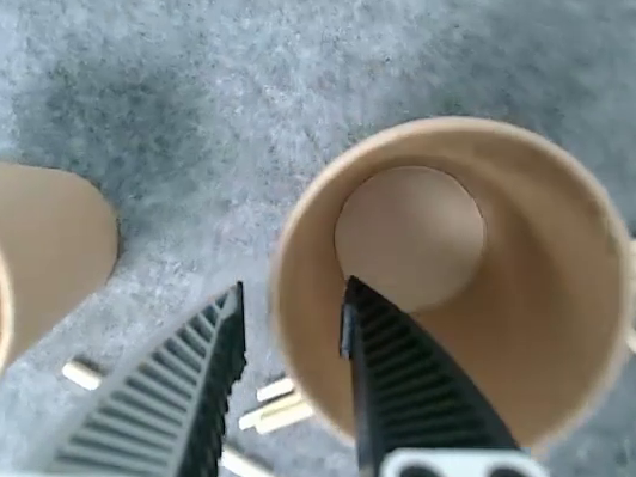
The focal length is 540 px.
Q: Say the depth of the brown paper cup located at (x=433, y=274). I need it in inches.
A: 8 in.
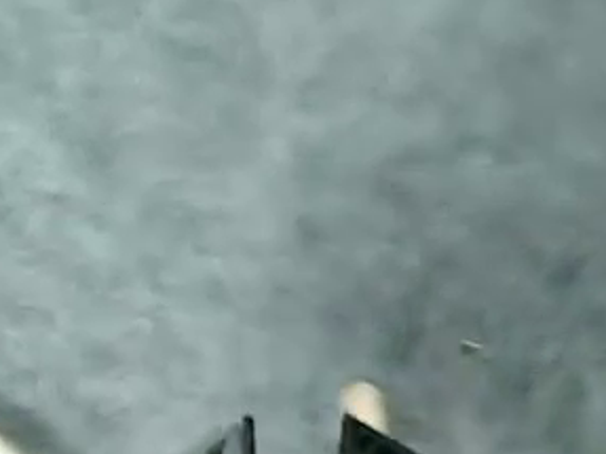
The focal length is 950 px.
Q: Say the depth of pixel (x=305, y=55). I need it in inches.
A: 6 in.
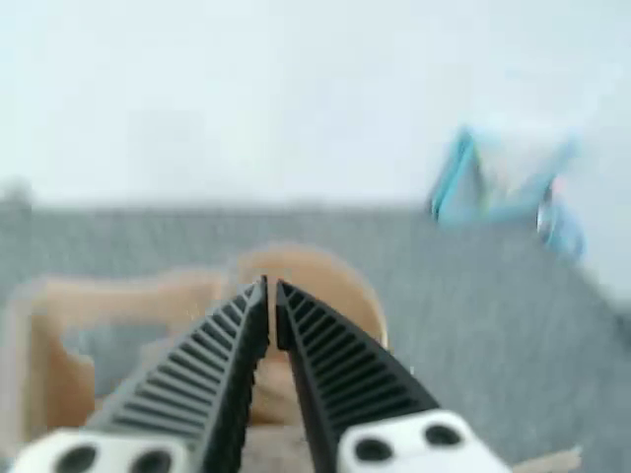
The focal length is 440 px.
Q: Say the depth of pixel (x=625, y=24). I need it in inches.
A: 21 in.
